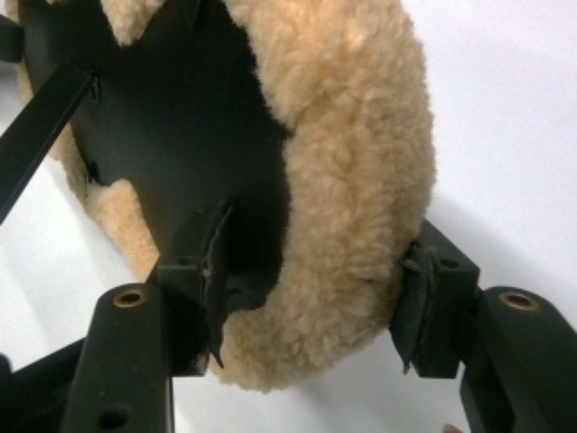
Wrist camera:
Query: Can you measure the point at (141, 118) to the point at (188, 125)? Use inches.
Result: Close to 1.9 inches.
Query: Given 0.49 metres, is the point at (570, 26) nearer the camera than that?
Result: yes
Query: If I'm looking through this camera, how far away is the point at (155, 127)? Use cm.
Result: 13.6 centimetres or so.
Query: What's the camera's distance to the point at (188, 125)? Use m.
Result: Close to 0.110 metres.
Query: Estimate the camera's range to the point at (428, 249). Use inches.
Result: About 3.2 inches.
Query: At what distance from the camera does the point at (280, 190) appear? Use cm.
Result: That's 8.4 centimetres.
